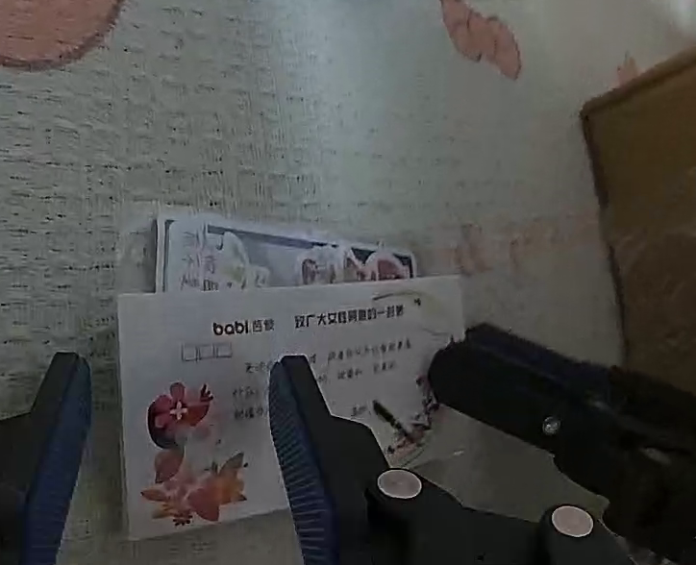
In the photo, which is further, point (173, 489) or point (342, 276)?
point (342, 276)

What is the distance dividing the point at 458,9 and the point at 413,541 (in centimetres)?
24.3

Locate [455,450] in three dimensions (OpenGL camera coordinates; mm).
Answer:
(40, -58, -199)

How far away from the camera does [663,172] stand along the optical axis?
0.875 feet

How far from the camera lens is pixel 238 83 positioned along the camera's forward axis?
6.48 inches

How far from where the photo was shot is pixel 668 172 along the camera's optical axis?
0.868ft

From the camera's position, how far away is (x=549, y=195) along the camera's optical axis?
272mm

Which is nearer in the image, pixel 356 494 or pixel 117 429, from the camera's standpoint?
pixel 356 494

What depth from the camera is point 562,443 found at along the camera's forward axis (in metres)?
0.153

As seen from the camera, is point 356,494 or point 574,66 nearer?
point 356,494

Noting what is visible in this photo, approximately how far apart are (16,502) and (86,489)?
0.209 ft

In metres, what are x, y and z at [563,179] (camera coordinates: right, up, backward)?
(0.113, 0.049, -0.284)

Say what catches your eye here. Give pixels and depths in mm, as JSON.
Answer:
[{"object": "white flowered card", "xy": [203, 411], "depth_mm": 138}, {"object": "picture card", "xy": [279, 255], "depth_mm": 164}]

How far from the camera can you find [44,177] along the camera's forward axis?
0.124 m

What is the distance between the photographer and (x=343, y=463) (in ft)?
0.271

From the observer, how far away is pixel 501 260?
0.774 feet

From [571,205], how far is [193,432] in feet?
0.742

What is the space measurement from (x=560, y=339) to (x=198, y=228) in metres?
0.182
